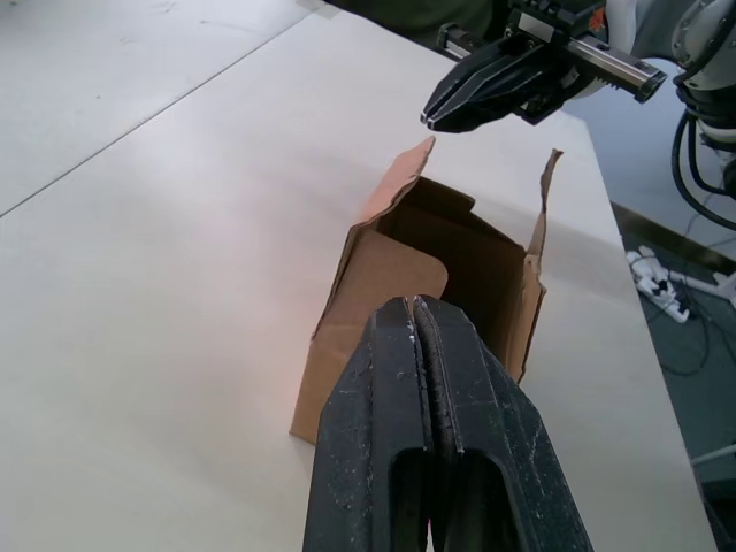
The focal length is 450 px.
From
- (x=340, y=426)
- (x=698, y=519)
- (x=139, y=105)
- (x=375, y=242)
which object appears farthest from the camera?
(x=139, y=105)

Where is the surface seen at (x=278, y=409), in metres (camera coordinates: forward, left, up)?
(0.204, 0.041, -0.061)

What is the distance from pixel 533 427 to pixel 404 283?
0.074m

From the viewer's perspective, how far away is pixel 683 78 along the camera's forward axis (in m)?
0.275

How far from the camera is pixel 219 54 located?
425 millimetres

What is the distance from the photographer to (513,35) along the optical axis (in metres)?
0.217

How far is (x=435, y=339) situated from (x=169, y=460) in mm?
148

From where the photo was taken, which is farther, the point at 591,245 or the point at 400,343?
the point at 591,245

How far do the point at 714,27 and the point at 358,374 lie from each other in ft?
1.003

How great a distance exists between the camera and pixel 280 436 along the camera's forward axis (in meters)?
0.196

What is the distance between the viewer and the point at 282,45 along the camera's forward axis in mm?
490

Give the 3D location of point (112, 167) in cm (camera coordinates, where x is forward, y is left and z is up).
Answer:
(28.8, 16.5, 6.9)

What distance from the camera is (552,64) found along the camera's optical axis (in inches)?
8.18

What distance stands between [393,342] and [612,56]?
7.84 inches

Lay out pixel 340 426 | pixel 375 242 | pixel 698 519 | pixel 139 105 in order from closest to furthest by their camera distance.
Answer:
pixel 340 426 < pixel 375 242 < pixel 698 519 < pixel 139 105

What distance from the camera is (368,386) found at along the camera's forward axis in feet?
0.224

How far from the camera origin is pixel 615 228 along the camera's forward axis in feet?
1.455

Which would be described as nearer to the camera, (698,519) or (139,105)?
(698,519)

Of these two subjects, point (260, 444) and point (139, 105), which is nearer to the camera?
point (260, 444)

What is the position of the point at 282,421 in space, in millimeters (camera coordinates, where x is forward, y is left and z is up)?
(201, 38, -65)

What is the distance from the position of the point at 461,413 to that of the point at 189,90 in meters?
0.388

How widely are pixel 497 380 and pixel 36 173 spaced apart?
0.985ft

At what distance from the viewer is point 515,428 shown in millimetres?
62
